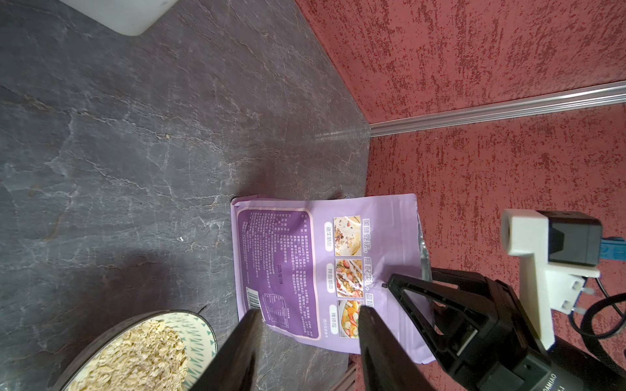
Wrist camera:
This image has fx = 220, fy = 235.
The gap between the jaw tips and the bowl located at x=187, y=323 is about 16.3 cm.
